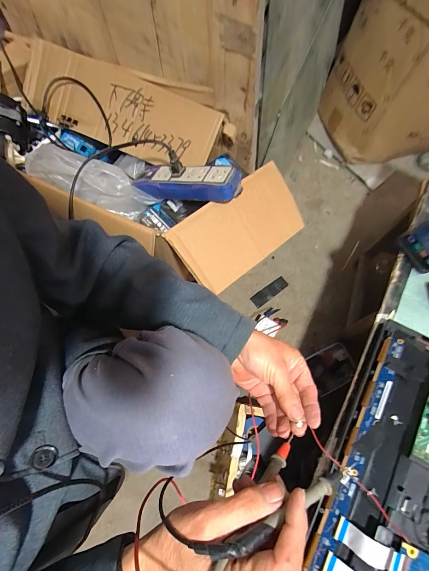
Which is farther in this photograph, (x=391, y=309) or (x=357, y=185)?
(x=357, y=185)

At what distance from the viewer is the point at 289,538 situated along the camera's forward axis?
0.527 feet

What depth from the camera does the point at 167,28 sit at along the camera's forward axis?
46.5 cm

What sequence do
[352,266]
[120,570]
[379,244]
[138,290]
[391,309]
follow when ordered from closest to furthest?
[120,570] < [138,290] < [391,309] < [379,244] < [352,266]

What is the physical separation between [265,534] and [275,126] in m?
0.731

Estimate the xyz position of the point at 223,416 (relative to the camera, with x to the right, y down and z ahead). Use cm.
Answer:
(0.8, 10.6, 19.8)

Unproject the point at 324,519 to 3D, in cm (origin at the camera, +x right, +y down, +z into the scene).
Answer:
(13.9, 29.8, 29.3)

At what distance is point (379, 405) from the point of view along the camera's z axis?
1.119 feet

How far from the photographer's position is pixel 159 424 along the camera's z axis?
0.173 m

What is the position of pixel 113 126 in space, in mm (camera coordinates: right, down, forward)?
(-186, -286, 555)

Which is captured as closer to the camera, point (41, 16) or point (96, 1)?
point (96, 1)

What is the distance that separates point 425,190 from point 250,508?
60.6 centimetres

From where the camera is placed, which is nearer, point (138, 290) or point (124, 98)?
point (138, 290)

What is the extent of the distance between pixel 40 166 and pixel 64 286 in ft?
0.875

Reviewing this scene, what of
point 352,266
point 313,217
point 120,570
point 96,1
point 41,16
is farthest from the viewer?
point 313,217

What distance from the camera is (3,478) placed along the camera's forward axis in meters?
0.202

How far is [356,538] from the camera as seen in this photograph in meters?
0.265

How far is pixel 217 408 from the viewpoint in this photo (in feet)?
0.637

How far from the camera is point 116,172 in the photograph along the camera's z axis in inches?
20.36

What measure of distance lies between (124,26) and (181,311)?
476 mm

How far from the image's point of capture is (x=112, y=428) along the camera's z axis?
0.187 metres

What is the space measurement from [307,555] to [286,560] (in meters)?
0.209
